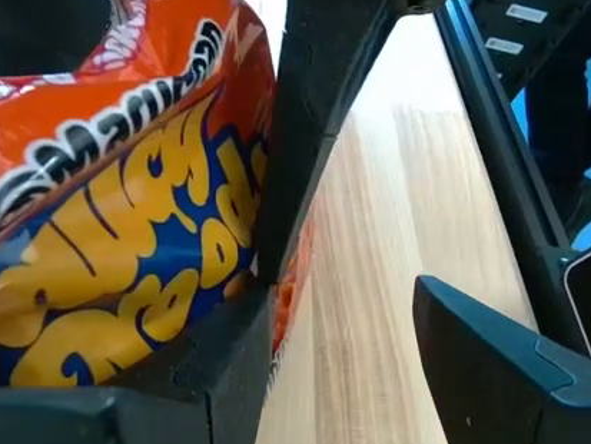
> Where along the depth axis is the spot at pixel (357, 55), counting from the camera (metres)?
0.081 metres.
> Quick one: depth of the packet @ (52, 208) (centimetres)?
6.6 centimetres.
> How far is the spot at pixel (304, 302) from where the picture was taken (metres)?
0.169 metres.
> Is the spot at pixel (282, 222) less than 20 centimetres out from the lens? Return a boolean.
True
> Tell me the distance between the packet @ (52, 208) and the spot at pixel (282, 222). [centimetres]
4.6 centimetres.
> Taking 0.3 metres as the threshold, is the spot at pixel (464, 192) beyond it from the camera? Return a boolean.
False
